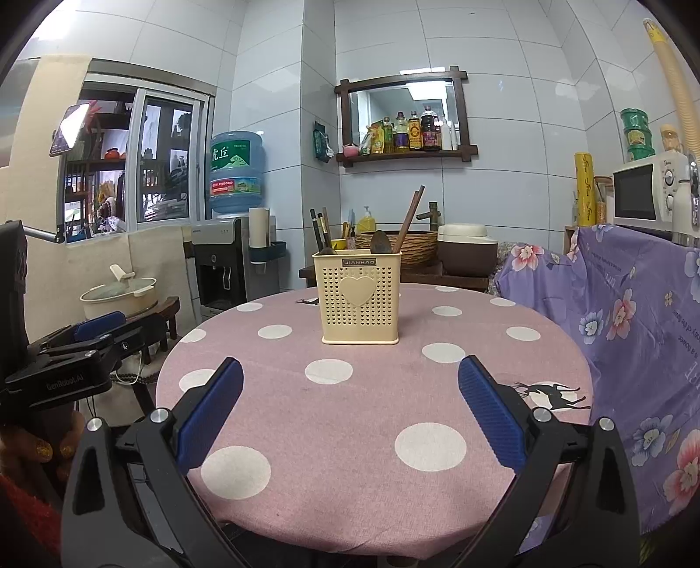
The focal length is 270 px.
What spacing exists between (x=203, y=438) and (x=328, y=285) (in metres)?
0.369

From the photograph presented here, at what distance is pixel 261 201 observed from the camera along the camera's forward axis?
3.997 ft

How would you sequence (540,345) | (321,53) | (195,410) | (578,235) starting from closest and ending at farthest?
(195,410) → (540,345) → (578,235) → (321,53)

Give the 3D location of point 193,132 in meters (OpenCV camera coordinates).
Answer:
(-0.816, -0.778, 1.061)

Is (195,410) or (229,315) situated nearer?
(195,410)

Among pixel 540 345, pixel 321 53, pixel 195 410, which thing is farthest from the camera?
pixel 321 53

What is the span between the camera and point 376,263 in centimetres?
41.6

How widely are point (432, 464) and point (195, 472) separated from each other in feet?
0.728

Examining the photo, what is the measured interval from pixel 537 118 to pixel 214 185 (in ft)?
5.512

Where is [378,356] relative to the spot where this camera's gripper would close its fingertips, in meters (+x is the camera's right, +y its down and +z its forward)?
(0.043, 0.081, 0.283)

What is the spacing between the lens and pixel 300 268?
4.136 ft

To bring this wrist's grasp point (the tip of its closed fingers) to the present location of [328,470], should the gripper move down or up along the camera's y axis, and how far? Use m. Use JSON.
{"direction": "down", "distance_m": 0.133}

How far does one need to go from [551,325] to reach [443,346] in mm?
269

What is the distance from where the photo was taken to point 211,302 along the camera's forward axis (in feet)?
3.918

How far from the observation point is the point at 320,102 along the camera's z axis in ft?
4.018

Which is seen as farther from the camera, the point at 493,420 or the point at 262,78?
the point at 262,78

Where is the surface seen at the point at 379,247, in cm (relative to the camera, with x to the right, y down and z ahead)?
(5.0, -5.9, 46.3)

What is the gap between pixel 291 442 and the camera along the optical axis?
233 mm

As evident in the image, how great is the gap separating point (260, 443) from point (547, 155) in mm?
1606

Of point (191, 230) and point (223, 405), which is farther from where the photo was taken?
point (191, 230)

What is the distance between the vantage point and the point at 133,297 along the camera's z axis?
0.567 metres

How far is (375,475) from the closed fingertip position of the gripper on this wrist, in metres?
0.147

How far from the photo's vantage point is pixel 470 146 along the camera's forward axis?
3.753 feet

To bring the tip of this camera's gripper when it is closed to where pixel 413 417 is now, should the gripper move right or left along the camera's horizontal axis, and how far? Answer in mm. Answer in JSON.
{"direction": "right", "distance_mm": 68}

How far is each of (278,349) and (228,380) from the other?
1.202 feet

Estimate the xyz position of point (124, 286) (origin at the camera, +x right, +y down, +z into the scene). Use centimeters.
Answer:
(-66.1, 1.3, 57.7)

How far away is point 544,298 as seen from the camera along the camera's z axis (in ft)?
2.438
